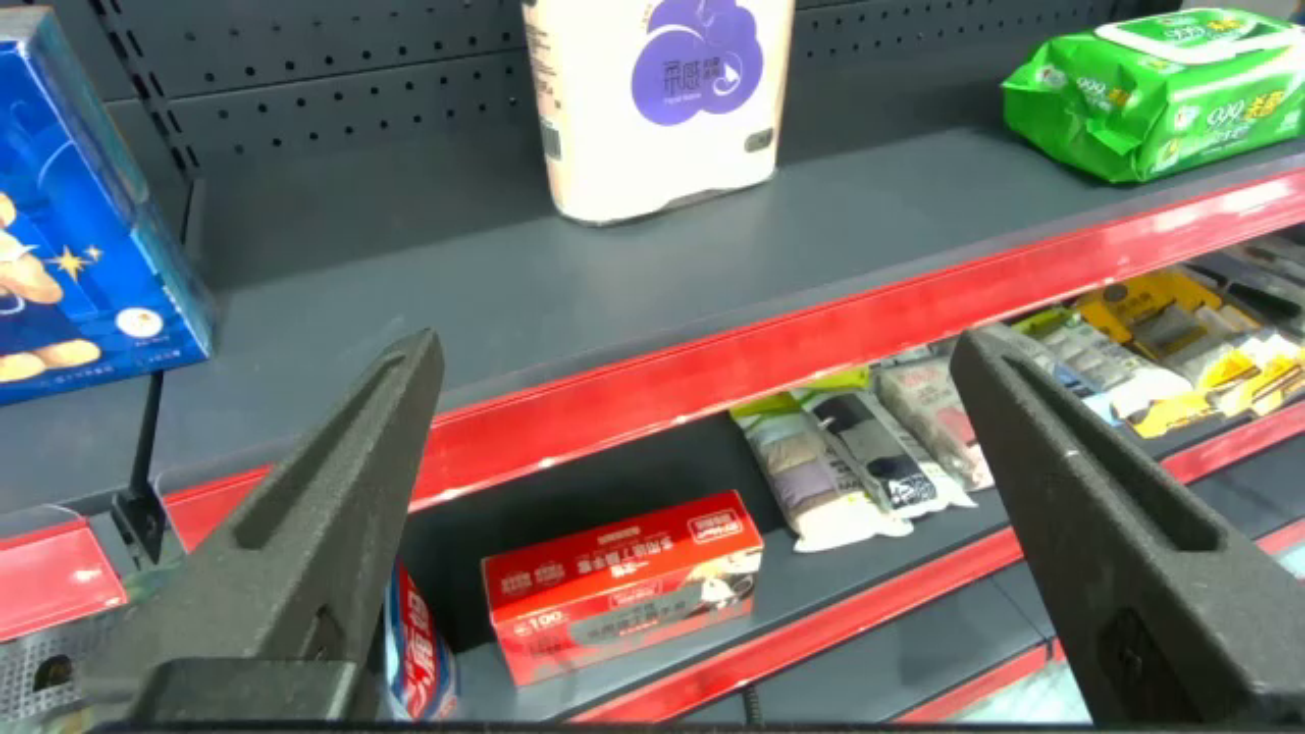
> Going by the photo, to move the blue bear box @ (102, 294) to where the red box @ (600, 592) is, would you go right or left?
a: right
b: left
a: right
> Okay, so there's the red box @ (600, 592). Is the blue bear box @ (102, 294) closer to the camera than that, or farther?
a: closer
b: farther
a: closer
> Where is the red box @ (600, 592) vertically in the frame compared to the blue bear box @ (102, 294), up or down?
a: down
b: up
a: down
